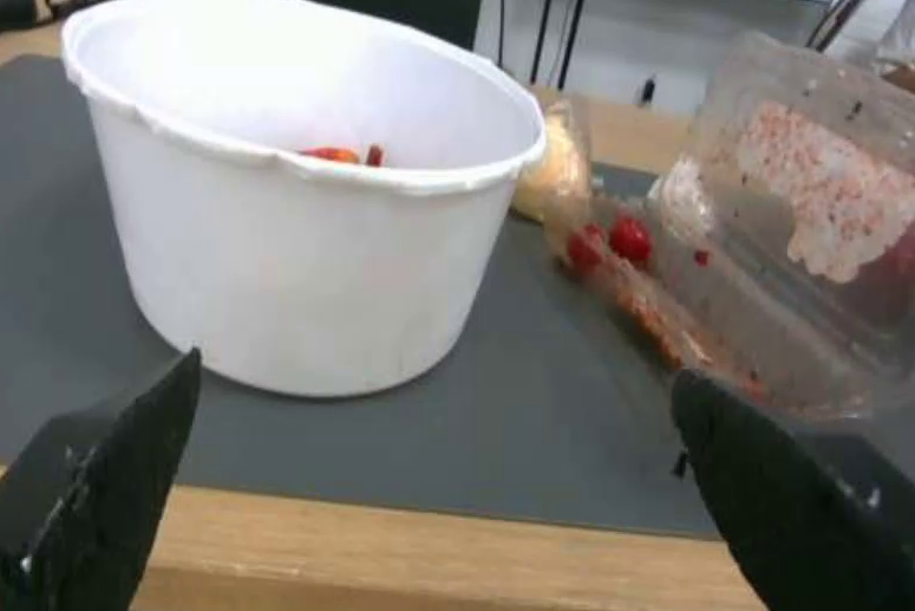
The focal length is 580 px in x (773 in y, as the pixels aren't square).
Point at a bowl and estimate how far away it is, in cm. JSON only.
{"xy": [298, 212], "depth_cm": 21.1}
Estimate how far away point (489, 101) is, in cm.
32.9
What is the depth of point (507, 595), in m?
0.216
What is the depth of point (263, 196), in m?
0.207
